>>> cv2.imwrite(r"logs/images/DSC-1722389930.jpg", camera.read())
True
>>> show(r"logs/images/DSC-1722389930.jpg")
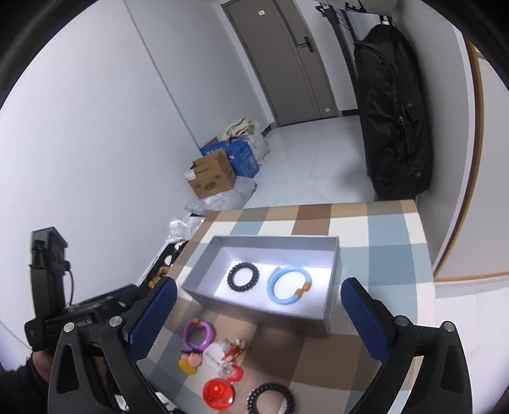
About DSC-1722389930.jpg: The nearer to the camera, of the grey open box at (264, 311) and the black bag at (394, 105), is the grey open box.
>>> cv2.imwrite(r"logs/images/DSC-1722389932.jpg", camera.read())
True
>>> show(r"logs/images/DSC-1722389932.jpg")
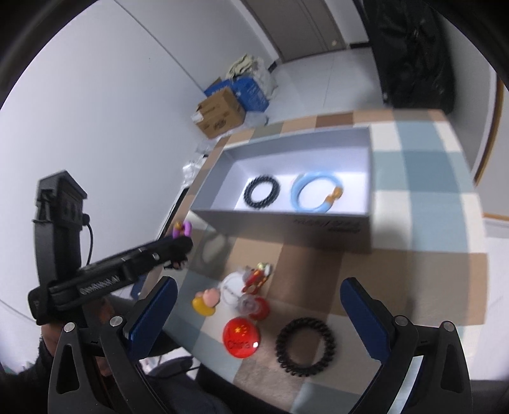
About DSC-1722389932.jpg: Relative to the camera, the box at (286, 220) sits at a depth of 14.7 cm.
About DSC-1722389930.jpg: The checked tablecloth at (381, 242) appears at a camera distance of 23.5 cm.
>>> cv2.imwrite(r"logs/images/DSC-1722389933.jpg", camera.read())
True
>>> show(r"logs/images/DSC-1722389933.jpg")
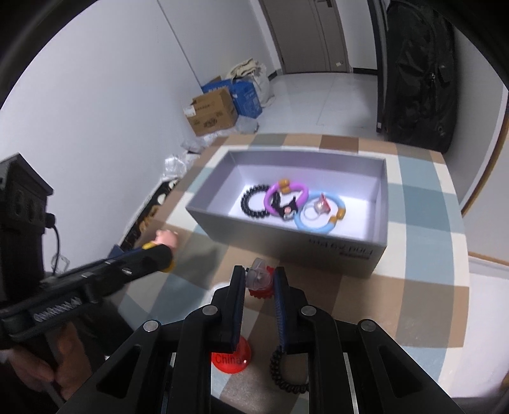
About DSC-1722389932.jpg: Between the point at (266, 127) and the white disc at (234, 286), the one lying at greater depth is the point at (266, 127).
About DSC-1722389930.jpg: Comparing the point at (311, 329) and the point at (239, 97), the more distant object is the point at (239, 97).
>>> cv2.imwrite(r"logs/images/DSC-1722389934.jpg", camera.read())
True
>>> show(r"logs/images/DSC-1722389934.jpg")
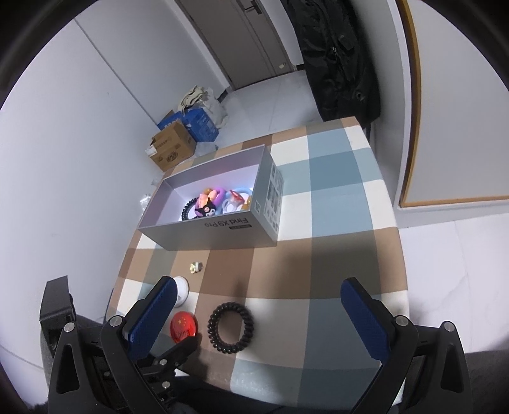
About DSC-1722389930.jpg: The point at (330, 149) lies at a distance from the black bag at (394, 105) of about 125.8 cm.
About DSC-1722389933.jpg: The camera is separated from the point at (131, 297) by 21.4 cm.
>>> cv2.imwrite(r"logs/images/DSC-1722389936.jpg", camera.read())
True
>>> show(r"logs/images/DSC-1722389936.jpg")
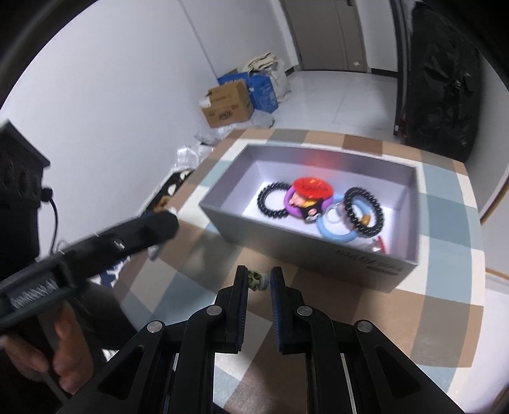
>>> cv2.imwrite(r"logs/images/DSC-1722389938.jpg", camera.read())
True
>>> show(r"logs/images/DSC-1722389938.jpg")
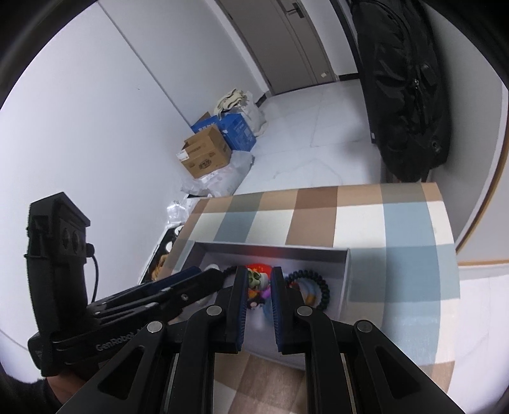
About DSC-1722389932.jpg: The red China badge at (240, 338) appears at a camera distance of 16.1 cm.
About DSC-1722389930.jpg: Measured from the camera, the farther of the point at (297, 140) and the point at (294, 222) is the point at (297, 140).
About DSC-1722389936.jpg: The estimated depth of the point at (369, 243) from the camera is 16.4 cm.
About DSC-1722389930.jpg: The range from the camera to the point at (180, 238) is 112.4 cm.
